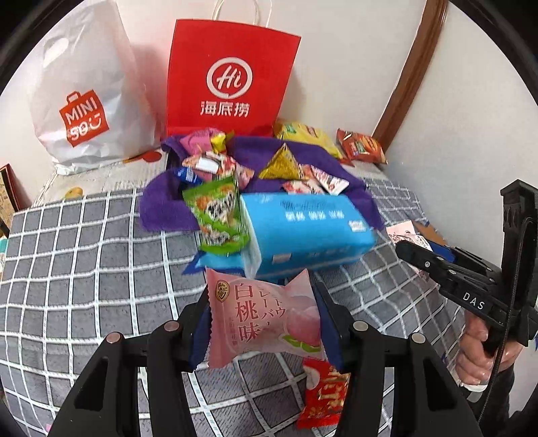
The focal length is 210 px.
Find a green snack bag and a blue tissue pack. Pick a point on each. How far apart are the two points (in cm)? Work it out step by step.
Green snack bag: pixel (214, 202), depth ≈ 18.8 cm
Blue tissue pack: pixel (296, 232), depth ≈ 20.3 cm
Offset across the image ≈ 8.3 cm
Depth offset = 20.3 − 18.8 = 1.5 cm
Straight-line distance = √(offset across the image² + depth offset²) = √(8.3² + 1.5²) = 8.4 cm
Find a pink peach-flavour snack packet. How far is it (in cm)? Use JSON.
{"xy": [260, 316], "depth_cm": 9.3}
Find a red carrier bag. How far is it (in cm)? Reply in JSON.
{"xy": [228, 72], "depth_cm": 28.5}
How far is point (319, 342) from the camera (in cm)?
8.9
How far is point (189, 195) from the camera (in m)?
0.175
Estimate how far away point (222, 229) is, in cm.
19.1
